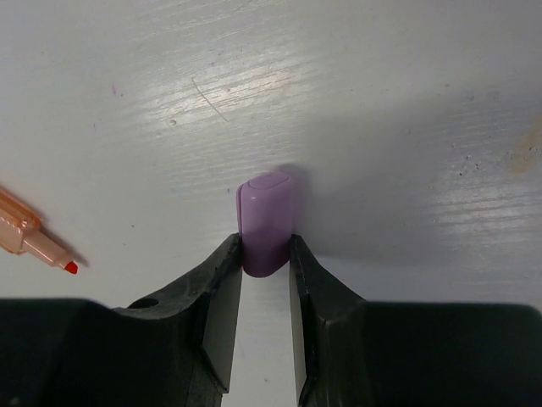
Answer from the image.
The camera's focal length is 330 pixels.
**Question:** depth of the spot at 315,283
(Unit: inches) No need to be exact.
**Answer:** about 4 inches

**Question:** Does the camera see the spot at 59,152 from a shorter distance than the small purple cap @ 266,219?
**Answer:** no

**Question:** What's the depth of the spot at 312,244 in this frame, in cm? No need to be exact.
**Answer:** about 15 centimetres

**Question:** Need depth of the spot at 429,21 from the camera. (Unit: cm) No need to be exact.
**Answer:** about 11 centimetres

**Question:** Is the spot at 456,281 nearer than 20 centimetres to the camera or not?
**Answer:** yes

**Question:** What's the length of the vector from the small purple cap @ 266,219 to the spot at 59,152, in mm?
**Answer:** about 113 millimetres

